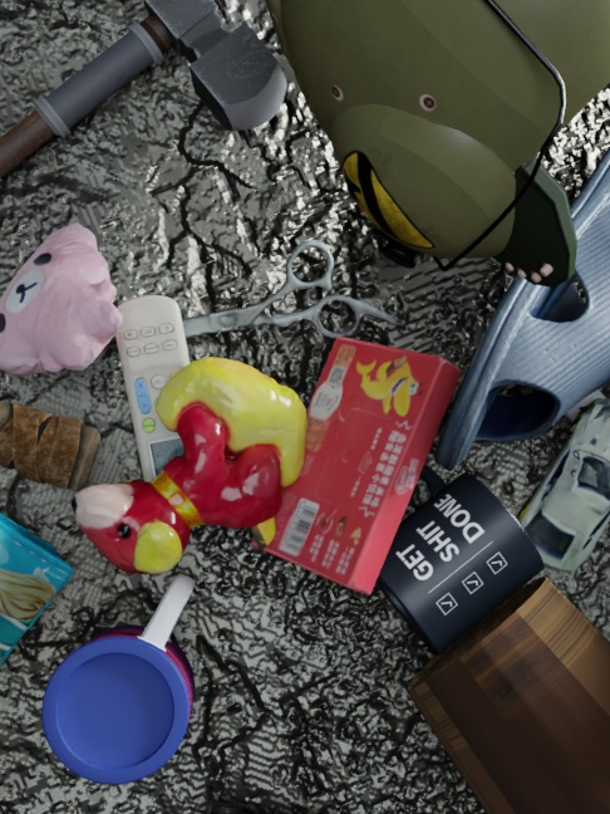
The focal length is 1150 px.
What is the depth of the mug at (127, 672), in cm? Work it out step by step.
Opposite edges: (190, 578), (80, 776)
True span across the view ≈ 12.4 cm
Span in pixels = sqrt((190 - 80)^2 + (776 - 578)^2) = 227 px
Depth = focal length * true span / span in pixels = 1150 * 12.4 / 227 = 62.8 cm
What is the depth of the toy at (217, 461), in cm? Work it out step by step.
Opposite edges: (275, 380), (123, 571)
True span across the view ≈ 13.4 cm
Span in pixels = sqrt((275 - 123)^2 + (571 - 380)^2) = 244 px
Depth = focal length * true span / span in pixels = 1150 * 13.4 / 244 = 63.2 cm
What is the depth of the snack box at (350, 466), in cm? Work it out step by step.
Opposite edges: (405, 349), (315, 574)
True span across the view ≈ 13.5 cm
Span in pixels = sqrt((405 - 315)^2 + (574 - 349)^2) = 242 px
Depth = focal length * true span / span in pixels = 1150 * 13.5 / 242 = 64.2 cm
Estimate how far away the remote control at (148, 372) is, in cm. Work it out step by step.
Opposite edges: (142, 296), (171, 458)
True span across the view ≈ 9.5 cm
Span in pixels = sqrt((171 - 142)^2 + (458 - 296)^2) = 165 px
Depth = focal length * true span / span in pixels = 1150 * 9.5 / 165 = 66.2 cm
